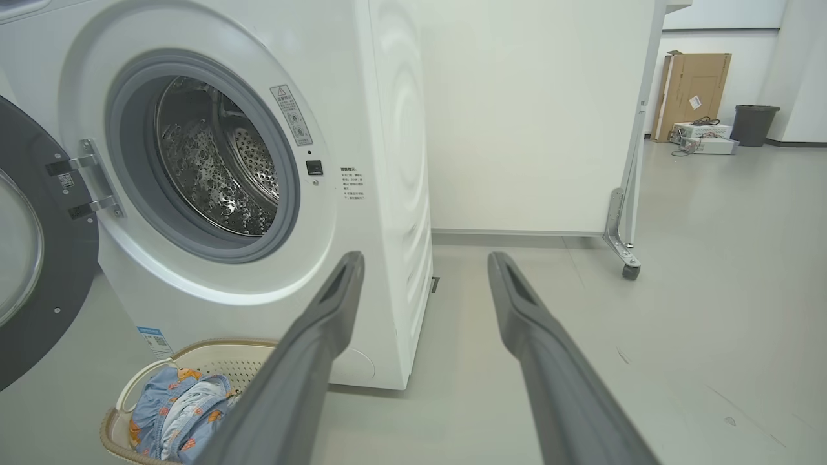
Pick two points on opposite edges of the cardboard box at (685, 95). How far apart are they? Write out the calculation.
Actual size ≈ 44.5 cm
Endpoints: (660, 91), (719, 102)
Size in pixels = √((719 − 660)² + (102 − 91)²) = 60 px
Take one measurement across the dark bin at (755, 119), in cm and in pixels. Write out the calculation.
Actual size ≈ 27.5 cm
Endpoints: (751, 146), (758, 105)
Size in pixels = √((758 − 751)² + (146 − 105)²) = 42 px
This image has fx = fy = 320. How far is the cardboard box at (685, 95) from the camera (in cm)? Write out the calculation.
Distance = focal length × actual size ÷ size in pixels = 320 × 44.5 ÷ 60 = 237.3 cm
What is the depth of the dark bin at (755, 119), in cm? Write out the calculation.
Distance = focal length × actual size ÷ size in pixels = 320 × 27.5 ÷ 42 = 209.5 cm
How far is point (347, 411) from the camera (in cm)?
61.0
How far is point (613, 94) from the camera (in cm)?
83.3
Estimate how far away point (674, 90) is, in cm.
231.0
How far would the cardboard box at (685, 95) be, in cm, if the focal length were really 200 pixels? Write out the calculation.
Distance = focal length × actual size ÷ size in pixels = 200 × 44.5 ÷ 60 = 148.3 cm
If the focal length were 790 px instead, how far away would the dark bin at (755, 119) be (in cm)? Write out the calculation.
Distance = focal length × actual size ÷ size in pixels = 790 × 27.5 ÷ 42 = 517.3 cm
